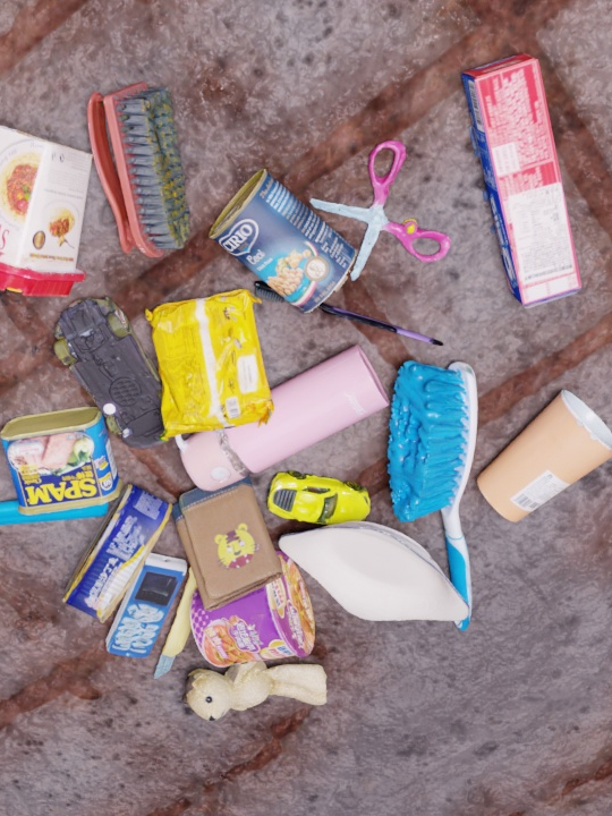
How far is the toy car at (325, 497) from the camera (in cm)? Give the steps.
Edge pixels: (268, 490), (370, 509)
Real size ≈ 10.4 cm
Apparent size = √((370 - 268)² + (509 - 490)²) = 104 px
Focal length ≈ 1040 px
Depth = focal length · real size / apparent size = 1040 · 10.4 / 104 = 104.0 cm
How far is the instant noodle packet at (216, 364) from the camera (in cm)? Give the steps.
Edge pixels: (198, 298), (218, 429)
Real size ≈ 12.0 cm
Apparent size = √((218 - 198)² + (429 - 298)²) = 133 px
Depth = focal length · real size / apparent size = 1040 · 12.0 / 133 = 93.8 cm
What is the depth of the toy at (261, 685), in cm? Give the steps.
Edge pixels: (184, 697), (327, 678)
Real size ≈ 15.4 cm
Apparent size = √((327 - 184)² + (697 - 678)²) = 144 px
Depth = focal length · real size / apparent size = 1040 · 15.4 / 144 = 111.2 cm
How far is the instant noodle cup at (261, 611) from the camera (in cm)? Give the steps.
Edge pixels: (189, 613), (313, 613)
Real size ≈ 12.6 cm
Apparent size = 313 - 189 = 124 px
Depth = focal length · real size / apparent size = 1040 · 12.6 / 124 = 105.7 cm
